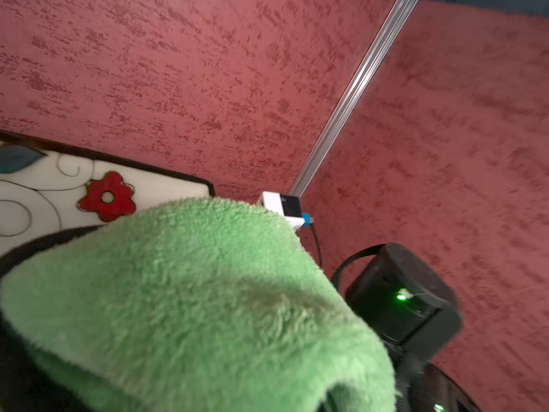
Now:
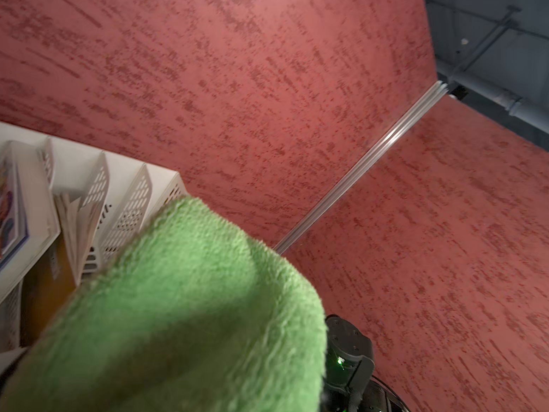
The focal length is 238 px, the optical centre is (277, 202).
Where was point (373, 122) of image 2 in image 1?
[331, 61]
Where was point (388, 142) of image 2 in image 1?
[360, 84]
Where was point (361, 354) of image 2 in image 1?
moved
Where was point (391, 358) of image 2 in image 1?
hidden
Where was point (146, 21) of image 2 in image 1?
out of view
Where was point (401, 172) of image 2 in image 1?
[382, 117]
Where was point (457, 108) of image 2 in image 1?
[439, 11]
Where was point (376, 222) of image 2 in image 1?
[364, 187]
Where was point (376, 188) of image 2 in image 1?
[357, 145]
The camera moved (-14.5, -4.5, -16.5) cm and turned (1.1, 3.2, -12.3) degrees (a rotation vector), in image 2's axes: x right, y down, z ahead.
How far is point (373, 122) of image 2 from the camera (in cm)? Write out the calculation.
In image 1: (331, 61)
Lens distortion: small, but non-square pixels can throw off triangulation
Depth ≈ 78.7 cm
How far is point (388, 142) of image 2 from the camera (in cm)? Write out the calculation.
In image 1: (360, 84)
Lens distortion: small, but non-square pixels can throw off triangulation
Depth ≈ 87.0 cm
